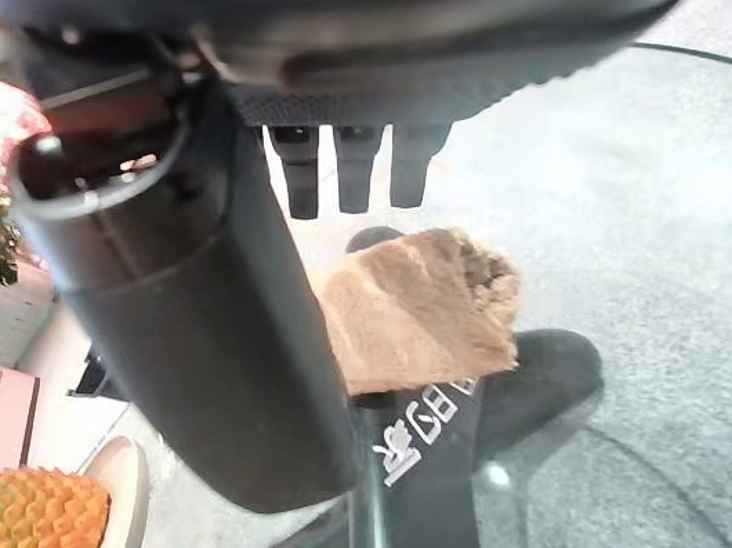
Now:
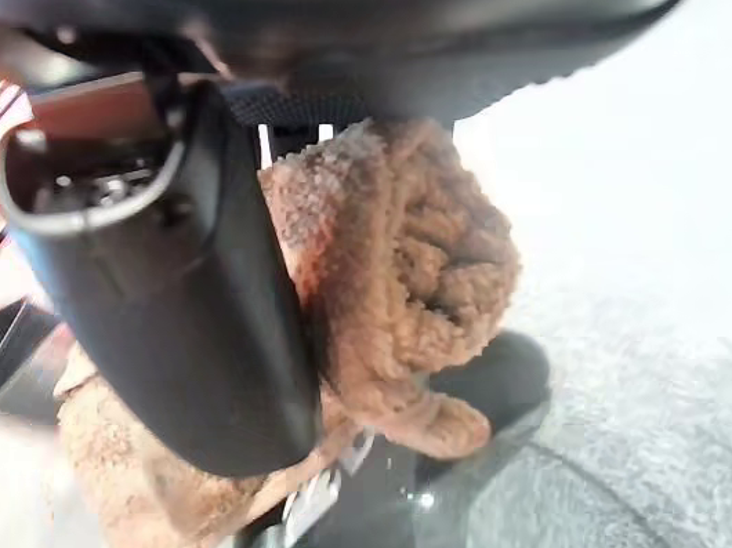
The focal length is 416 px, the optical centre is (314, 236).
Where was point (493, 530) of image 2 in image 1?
[550, 502]
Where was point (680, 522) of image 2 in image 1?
[719, 499]
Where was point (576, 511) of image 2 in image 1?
[626, 486]
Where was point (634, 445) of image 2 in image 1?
[680, 431]
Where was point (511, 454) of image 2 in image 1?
[567, 436]
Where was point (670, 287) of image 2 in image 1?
[718, 288]
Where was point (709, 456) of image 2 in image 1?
out of view
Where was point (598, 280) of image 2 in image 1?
[650, 281]
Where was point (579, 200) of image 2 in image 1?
[632, 205]
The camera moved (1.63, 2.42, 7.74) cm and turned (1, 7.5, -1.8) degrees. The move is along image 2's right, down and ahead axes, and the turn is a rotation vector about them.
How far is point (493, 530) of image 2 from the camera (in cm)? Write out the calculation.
Same point in image 1: (550, 502)
Lens distortion: small
Without the rotation = (550, 502) rotated by (-1, -7.5, 1.8) degrees = (477, 502)
Disparity in y = 502 - 530 = -28 px
Pixels from centre = 502 - 236 = 266 px
Depth = (focal length * move down - pixels from centre * move ahead) / disparity = (416 * 2.42 - 266 * 7.74) / (-28) = (1006.72 - 2058.84) / (-28) = -1052.12 / (-28) = 37.6 cm
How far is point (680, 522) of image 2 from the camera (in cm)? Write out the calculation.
Same point in image 1: (719, 499)
Lens distortion: too large to triangulate
Depth by eye ~ 30.8 cm
